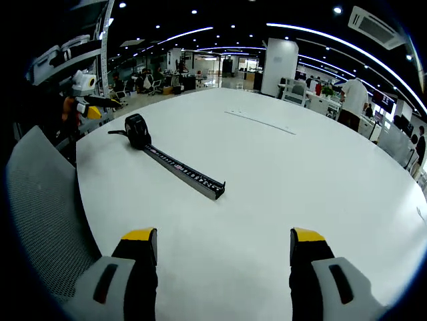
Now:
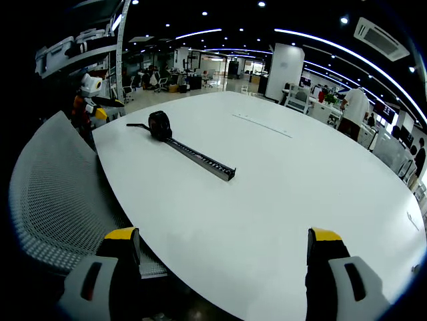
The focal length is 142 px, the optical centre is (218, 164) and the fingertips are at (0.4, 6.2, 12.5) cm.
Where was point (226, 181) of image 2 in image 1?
[214, 200]
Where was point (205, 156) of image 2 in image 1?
[186, 166]
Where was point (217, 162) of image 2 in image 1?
[202, 174]
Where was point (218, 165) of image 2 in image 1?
[203, 178]
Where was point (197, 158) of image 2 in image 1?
[178, 169]
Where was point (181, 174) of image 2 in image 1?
[157, 193]
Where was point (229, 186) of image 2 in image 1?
[216, 206]
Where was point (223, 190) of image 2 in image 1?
[209, 212]
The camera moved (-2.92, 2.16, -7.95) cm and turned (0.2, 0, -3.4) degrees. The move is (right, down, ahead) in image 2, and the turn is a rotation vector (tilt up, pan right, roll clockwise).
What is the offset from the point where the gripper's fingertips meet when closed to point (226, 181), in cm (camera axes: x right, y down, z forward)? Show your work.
Match in image 1: (214, 200)
Lens distortion: small
Without the rotation = (214, 200) rotated by (-0.2, 0, 3.4) degrees = (212, 200)
Parallax in y = 200 - 181 = 19 px
Pixels from centre = 200 - 164 = 36 px
Depth = (focal length × move down - pixels from centre × move ahead) / parallax = (142 × 2.16 - 36 × (-7.95)) / 19 = (306.72 - (-286.2)) / 19 = 592.92 / 19 = 31.2 cm
Right of the camera ≈ 1.9 cm
Down from the camera ≈ 3.9 cm
From the fingertips = (right, down, depth) - fingertips = (1.9, 3.9, 31.2) - (0.4, 6.2, 12.5) = (1.5, -2.3, 18.7) cm
Between the fingers? no
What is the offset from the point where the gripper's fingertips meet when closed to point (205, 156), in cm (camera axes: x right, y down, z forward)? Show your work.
Match in image 1: (186, 166)
Lens distortion: small
Without the rotation = (186, 166) rotated by (-0.2, 0, 3.4) degrees = (186, 165)
Parallax in x = 186 - 205 = -19 px
Pixels from centre = 186 - 218 = -32 px
Depth = (focal length × move right - pixels from centre × move ahead) / parallax = (142 × (-2.92) - (-32) × (-7.95)) / (-19) = (-414.64 - 254.4) / (-19) = -669.04 / (-19) = 35.2 cm
Right of the camera = (x - centre x) × depth / focal length = (205 - 218) × 35.2 / 142 = -3.2 cm
Down from the camera = (y - centre y) × depth / focal length = (156 - 164) × 35.2 / 142 = -2.0 cm
From the fingertips = (right, down, depth) - fingertips = (-3.2, -2.0, 35.2) - (0.4, 6.2, 12.5) = (-3.6, -8.2, 22.7) cm
Between the fingers? no
